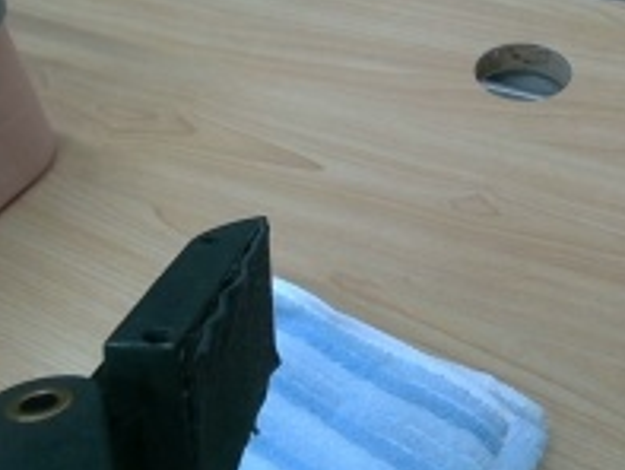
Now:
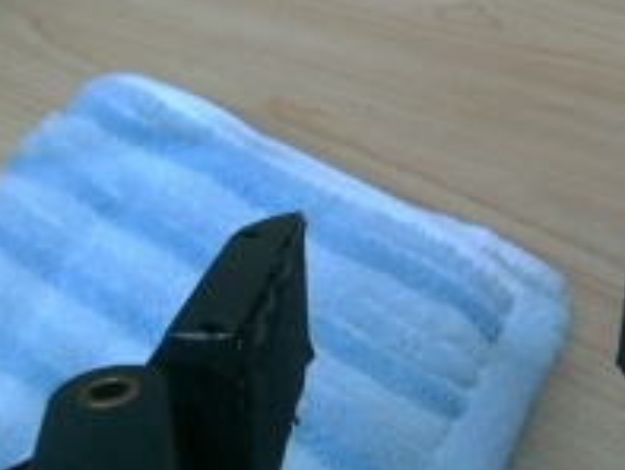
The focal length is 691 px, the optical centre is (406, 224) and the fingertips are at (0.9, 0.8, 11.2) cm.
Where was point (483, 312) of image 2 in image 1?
[489, 435]
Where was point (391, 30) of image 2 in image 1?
[419, 217]
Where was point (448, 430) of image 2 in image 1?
out of view
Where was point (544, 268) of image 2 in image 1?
[529, 402]
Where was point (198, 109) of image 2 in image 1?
[293, 293]
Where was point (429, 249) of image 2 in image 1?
[452, 391]
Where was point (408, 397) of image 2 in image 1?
out of view
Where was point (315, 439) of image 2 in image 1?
out of view
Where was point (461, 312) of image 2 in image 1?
[474, 435]
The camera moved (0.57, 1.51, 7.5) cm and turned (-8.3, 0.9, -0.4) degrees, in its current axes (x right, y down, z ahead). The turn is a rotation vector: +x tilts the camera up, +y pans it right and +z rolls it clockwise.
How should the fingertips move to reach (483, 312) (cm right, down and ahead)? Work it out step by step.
Same point in image 1: (489, 435)
Lens distortion: small
With the camera's turn undone = (489, 435) rotated by (8.3, -0.9, 0.4) degrees = (474, 330)
Shift in y = 330 - 312 = 18 px
Pixels from centre = 330 - 224 = 106 px
Depth = (focal length · move down - pixels from centre · move ahead) / shift = (691 · 1.51 - 106 · 7.5) / 18 = (1043.41 - 795) / 18 = 248.41 / 18 = 13.8 cm
Right of the camera = (x - centre x) · depth / focal length = (483 - 406) · 13.8 / 691 = 1.5 cm
Down from the camera = (y - centre y) · depth / focal length = (312 - 224) · 13.8 / 691 = 1.8 cm
From the fingertips = (right, down, depth) - fingertips = (1.5, 1.8, 13.8) - (0.9, 0.8, 11.2) = (0.6, 1.0, 2.6) cm
Is that point where the fingertips would close? no
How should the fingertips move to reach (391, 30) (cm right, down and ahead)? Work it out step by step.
Same point in image 1: (419, 217)
Lens distortion: small
With the camera's turn undone = (419, 217) rotated by (8.3, -0.9, 0.4) degrees = (409, 116)
Shift in y = 116 - 30 = 86 px
Pixels from centre = 116 - 224 = -108 px
Depth = (focal length · move down - pixels from centre · move ahead) / shift = (691 · 1.51 - (-108) · 7.5) / 86 = (1043.41 - (-810)) / 86 = 1853.41 / 86 = 21.6 cm
Right of the camera = (x - centre x) · depth / focal length = (391 - 406) · 21.6 / 691 = -0.5 cm
Down from the camera = (y - centre y) · depth / focal length = (30 - 224) · 21.6 / 691 = -6.1 cm
From the fingertips = (right, down, depth) - fingertips = (-0.5, -6.1, 21.6) - (0.9, 0.8, 11.2) = (-1.4, -6.9, 10.4) cm
Is that point where the fingertips would close? no
